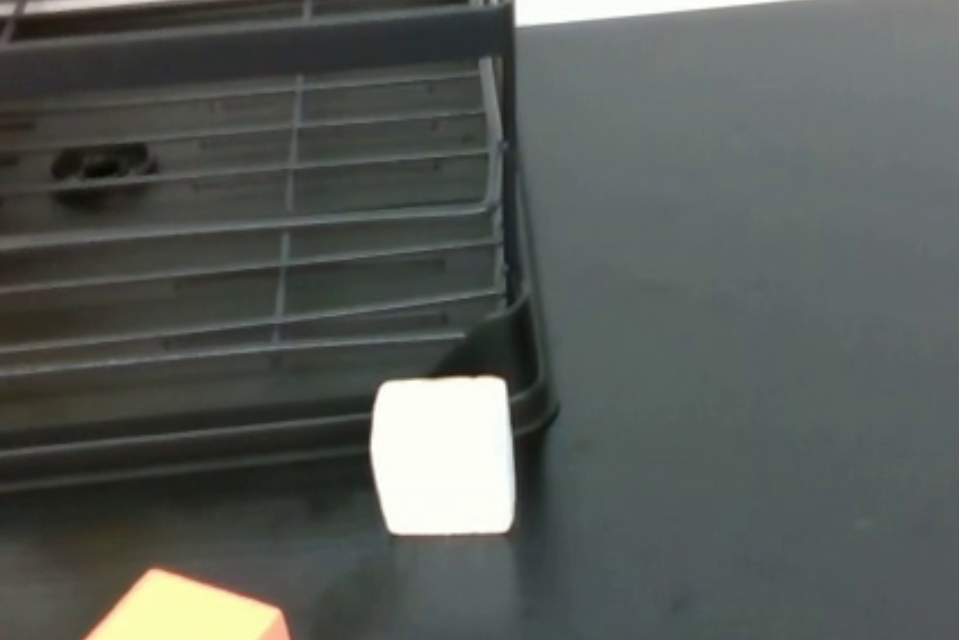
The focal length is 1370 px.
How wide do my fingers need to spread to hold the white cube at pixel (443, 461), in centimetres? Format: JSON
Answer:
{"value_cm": 3.3}
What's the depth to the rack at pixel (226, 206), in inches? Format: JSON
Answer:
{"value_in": 16.7}
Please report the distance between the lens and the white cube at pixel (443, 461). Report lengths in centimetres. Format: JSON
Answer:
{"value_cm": 31.9}
